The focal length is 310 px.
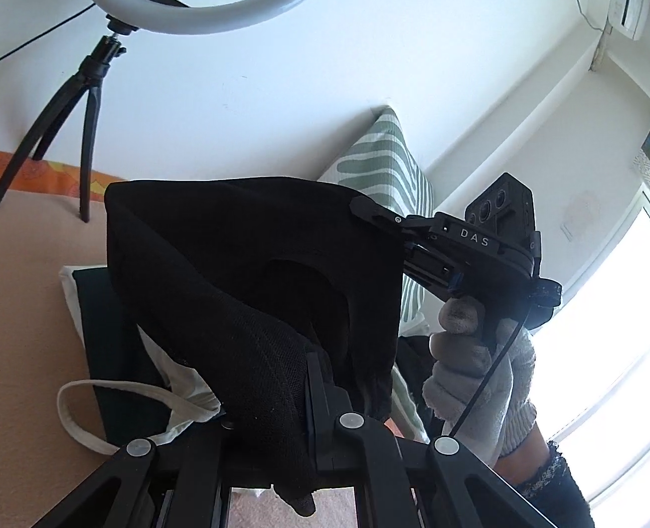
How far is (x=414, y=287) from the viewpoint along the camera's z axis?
978 millimetres

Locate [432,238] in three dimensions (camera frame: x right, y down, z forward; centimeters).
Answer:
(7.8, -1.9, 21.2)

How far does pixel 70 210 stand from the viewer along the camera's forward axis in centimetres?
26.0

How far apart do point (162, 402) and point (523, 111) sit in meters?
1.332

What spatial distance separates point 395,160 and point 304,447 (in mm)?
678

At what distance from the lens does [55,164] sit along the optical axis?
281mm

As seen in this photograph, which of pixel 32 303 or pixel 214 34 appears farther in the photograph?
pixel 214 34

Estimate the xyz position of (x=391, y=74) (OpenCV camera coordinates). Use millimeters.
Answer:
(155, -414, 570)

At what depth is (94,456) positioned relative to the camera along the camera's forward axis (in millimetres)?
132

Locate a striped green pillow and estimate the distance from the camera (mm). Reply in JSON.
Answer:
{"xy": [387, 171], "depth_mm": 649}

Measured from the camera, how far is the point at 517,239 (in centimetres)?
21.3

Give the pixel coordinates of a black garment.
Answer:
(256, 279)

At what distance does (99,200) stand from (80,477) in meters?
0.337

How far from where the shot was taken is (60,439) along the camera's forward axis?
0.119m

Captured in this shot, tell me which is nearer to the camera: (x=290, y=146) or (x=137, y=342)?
(x=137, y=342)

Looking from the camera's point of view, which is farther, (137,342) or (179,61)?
(179,61)

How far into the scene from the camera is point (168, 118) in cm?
37.3

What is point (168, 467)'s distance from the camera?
56 millimetres

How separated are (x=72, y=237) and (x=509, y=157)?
1504 mm
